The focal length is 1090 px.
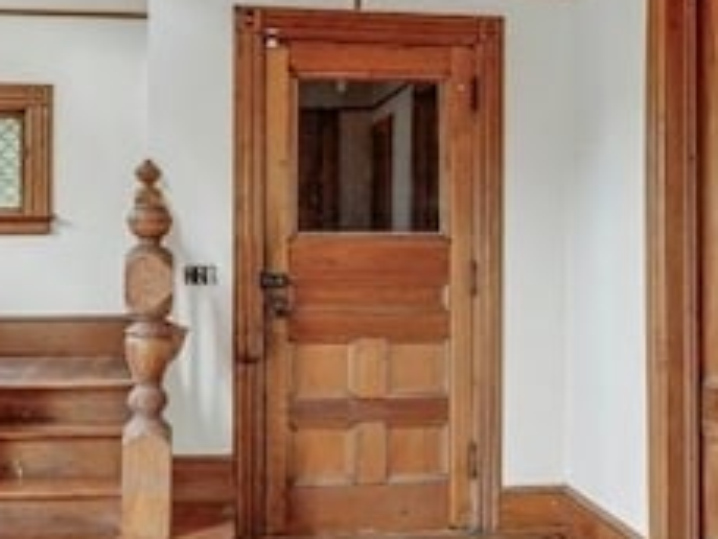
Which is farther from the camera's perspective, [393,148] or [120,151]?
[120,151]

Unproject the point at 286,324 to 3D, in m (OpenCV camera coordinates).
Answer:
(-0.31, 0.24, 4.75)

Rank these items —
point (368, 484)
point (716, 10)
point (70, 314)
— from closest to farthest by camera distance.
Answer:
point (716, 10)
point (368, 484)
point (70, 314)

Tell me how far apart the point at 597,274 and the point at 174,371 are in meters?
1.84

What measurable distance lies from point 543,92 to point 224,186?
1.49 metres

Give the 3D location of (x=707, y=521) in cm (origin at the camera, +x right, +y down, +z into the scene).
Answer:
(123, 89, 383)

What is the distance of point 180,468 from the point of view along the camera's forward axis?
15.2 feet

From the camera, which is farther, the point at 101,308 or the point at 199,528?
the point at 101,308

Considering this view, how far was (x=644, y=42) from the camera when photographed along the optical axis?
405 cm

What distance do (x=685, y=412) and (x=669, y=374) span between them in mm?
147

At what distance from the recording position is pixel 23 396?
4.55 m

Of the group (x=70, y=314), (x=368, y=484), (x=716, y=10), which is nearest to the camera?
(x=716, y=10)

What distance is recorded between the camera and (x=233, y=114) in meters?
4.69

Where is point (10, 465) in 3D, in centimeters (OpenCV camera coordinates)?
(-138, 78, 435)

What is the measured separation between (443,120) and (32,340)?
2553 millimetres

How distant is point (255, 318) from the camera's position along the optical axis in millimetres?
4706

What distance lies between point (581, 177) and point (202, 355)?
1.81 m

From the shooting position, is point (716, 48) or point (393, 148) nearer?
point (716, 48)

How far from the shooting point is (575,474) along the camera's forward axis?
15.7 feet

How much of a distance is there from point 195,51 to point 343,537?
86.5 inches

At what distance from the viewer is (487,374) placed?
4849 millimetres

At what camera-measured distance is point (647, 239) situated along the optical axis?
4004 mm

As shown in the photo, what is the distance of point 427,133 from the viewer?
16.0 feet
